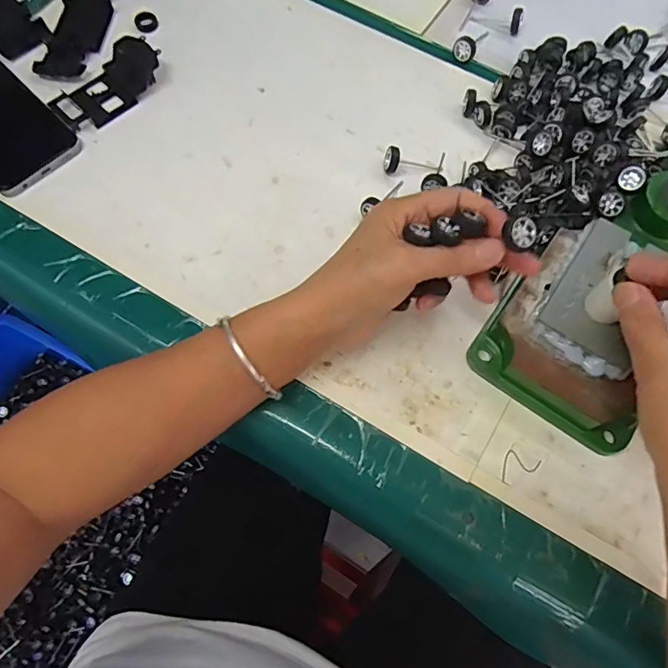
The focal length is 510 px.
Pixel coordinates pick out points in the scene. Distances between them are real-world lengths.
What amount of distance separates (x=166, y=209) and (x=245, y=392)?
0.175m

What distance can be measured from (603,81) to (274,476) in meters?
0.474

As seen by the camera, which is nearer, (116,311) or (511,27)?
(116,311)

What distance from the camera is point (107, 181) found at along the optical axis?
415 mm

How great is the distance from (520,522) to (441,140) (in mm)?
303

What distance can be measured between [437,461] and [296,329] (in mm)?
130

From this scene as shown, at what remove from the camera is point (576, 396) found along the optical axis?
0.315 meters

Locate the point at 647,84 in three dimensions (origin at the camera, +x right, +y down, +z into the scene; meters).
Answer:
(0.268, -0.213, 0.439)

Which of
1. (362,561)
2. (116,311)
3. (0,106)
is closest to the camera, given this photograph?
(116,311)

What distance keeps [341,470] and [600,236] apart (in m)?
0.238

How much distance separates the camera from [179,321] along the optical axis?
37.0 centimetres

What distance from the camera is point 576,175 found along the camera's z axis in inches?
15.30

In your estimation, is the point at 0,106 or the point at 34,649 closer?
the point at 0,106

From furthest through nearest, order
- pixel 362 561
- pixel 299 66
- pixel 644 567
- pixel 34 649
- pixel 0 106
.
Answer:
1. pixel 362 561
2. pixel 34 649
3. pixel 0 106
4. pixel 299 66
5. pixel 644 567

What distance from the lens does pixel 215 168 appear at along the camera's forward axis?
1.375 feet

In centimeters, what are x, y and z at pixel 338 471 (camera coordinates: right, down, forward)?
(0.3, 9.2, 33.5)

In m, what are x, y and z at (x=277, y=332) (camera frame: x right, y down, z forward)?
(-0.033, -0.001, 0.299)

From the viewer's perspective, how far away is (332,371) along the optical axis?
1.162ft

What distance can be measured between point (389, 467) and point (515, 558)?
0.094m

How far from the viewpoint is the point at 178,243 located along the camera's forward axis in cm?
39.1

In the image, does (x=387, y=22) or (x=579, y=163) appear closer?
(x=579, y=163)

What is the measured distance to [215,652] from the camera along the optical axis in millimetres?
389

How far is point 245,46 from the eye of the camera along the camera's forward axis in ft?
1.544
